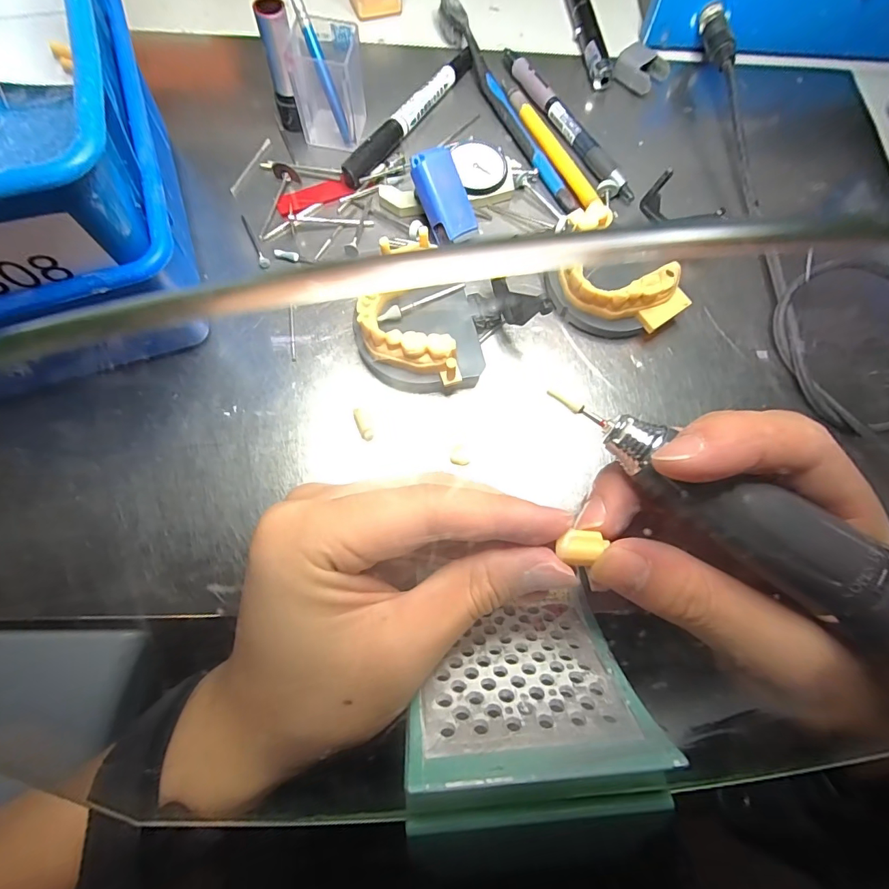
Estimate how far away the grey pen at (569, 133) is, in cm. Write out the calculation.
Edge pixels: (504, 50), (631, 201)
Actual span parallel to the image plane ≈ 12.4 cm
Span in the image = √((631 − 504)² + (201 − 50)²) = 197 px
Focal length ≈ 440 px
Distance = focal length × actual span / span in the image = 440 × 12.4 / 197 = 27.7 cm
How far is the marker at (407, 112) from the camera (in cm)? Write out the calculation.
Edge pixels: (343, 181), (471, 57)
Actual span parallel to the image plane ≈ 11.2 cm
Span in the image = √((471 − 343)² + (181 − 57)²) = 178 px
Distance = focal length × actual span / span in the image = 440 × 11.2 / 178 = 27.7 cm
